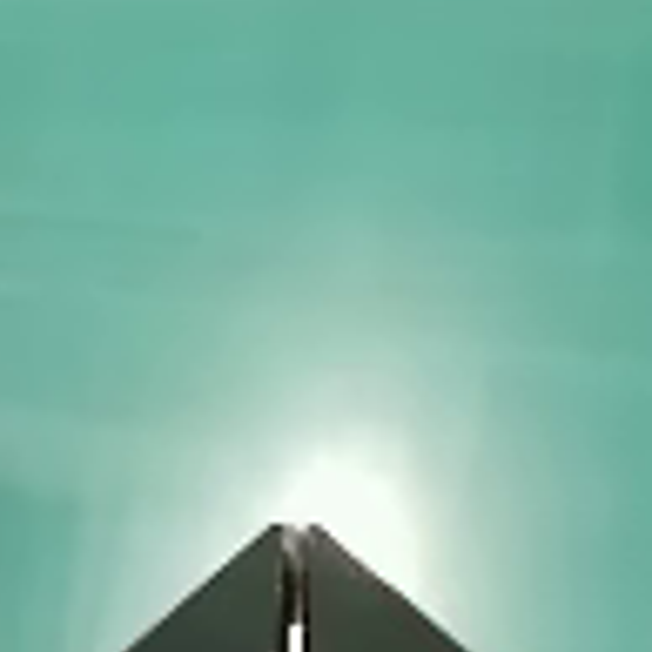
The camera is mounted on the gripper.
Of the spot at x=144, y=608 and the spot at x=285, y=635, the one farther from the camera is the spot at x=144, y=608.
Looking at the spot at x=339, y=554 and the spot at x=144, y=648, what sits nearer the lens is the spot at x=144, y=648.
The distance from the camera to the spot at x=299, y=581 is 15.2 centimeters.
